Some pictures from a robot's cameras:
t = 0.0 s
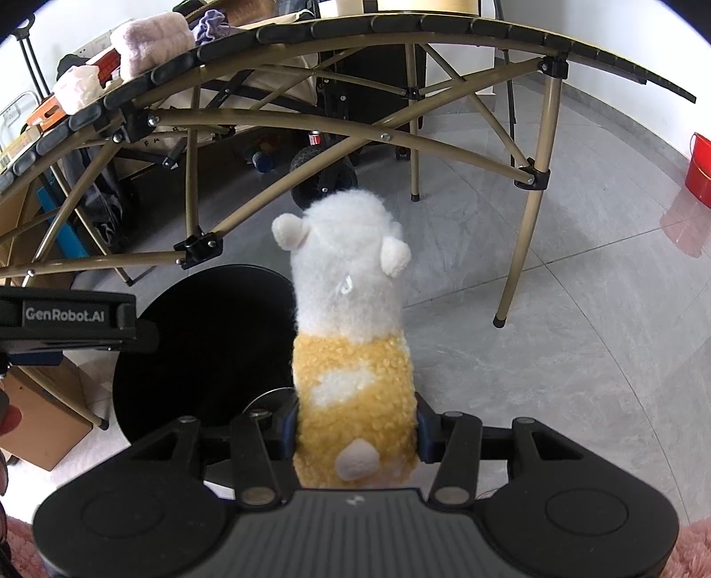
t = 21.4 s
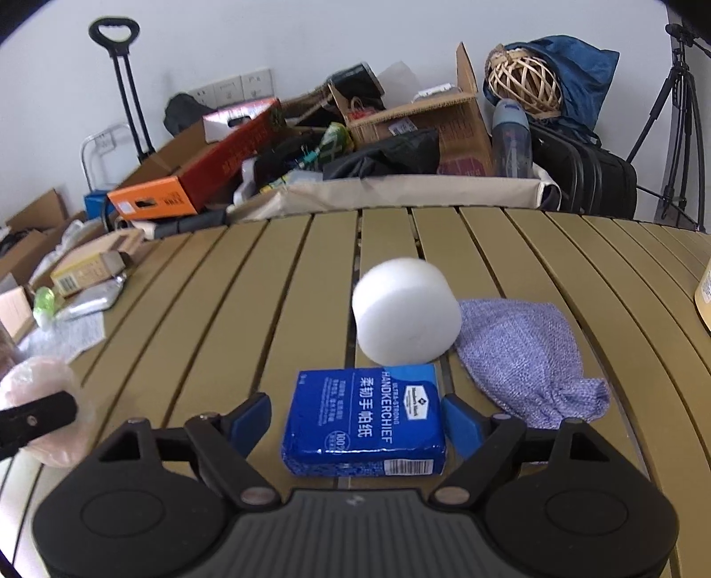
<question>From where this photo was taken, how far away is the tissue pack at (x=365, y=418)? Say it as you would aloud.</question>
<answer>thirteen centimetres</answer>
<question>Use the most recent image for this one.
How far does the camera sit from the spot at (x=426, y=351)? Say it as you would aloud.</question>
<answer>nineteen centimetres</answer>
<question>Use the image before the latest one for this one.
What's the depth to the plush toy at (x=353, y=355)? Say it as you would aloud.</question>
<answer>twelve centimetres</answer>
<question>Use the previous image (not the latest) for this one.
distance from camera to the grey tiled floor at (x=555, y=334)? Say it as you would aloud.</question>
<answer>fifty-six centimetres</answer>
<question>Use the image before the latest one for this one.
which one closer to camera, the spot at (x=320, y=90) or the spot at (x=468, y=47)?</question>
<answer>the spot at (x=320, y=90)</answer>
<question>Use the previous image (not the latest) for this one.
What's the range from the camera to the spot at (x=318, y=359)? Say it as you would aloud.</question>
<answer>twelve centimetres</answer>
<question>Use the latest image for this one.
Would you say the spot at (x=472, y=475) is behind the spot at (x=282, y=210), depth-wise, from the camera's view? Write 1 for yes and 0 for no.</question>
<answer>0</answer>
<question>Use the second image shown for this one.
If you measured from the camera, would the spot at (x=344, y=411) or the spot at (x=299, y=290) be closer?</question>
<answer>the spot at (x=344, y=411)</answer>
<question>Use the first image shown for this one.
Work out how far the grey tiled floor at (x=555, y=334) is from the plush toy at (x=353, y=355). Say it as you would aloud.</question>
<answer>fifty-nine centimetres</answer>
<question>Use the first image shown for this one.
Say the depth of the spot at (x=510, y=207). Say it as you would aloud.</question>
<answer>seventy-nine centimetres</answer>
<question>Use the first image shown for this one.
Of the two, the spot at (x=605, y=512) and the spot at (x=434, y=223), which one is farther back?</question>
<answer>the spot at (x=434, y=223)</answer>
